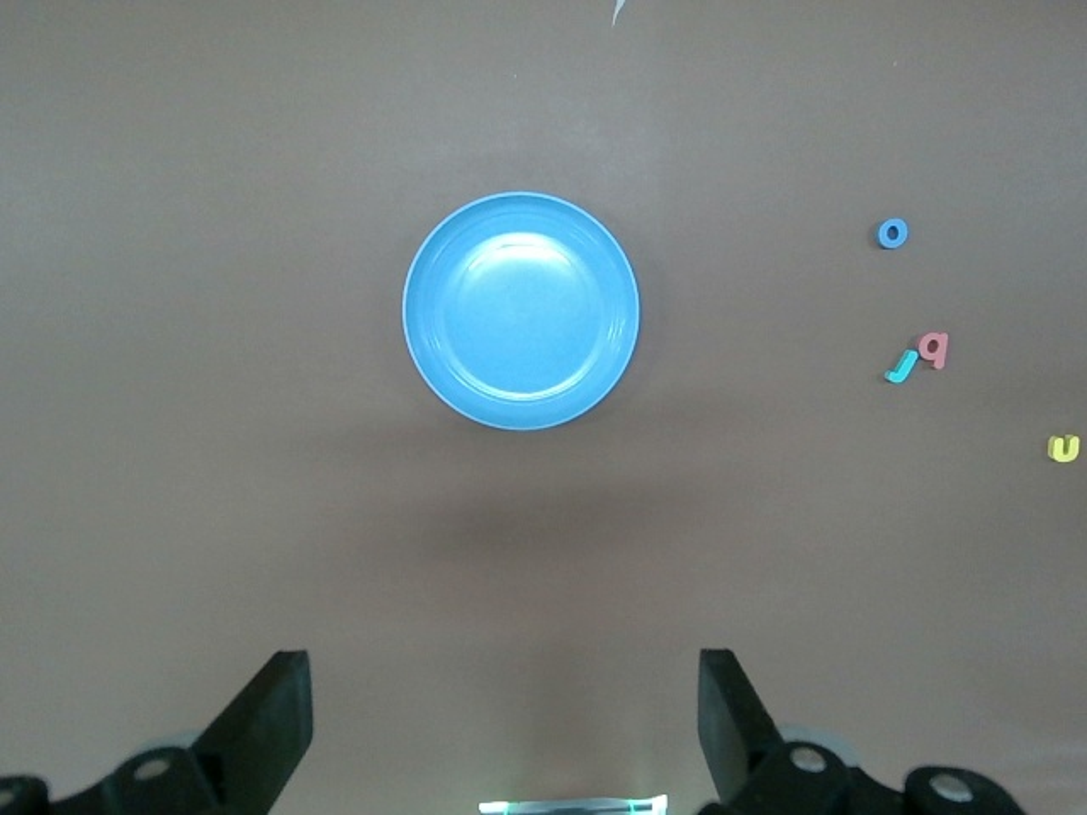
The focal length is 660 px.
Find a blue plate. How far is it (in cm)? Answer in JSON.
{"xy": [518, 289], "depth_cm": 56.2}
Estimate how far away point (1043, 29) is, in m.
0.530
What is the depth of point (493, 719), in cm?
65.9
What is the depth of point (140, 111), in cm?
53.2
